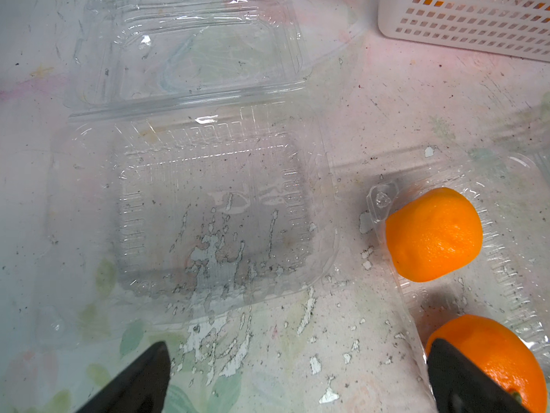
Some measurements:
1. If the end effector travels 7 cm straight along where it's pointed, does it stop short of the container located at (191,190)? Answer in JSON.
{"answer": true}
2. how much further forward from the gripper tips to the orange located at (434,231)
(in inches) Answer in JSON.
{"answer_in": 3.7}
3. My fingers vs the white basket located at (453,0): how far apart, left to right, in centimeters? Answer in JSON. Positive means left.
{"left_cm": -14.4}
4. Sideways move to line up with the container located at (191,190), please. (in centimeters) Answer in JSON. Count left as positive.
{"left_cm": 10.3}
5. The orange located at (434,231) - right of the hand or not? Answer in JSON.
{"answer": true}
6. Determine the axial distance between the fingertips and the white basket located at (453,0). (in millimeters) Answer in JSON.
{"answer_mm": 234}
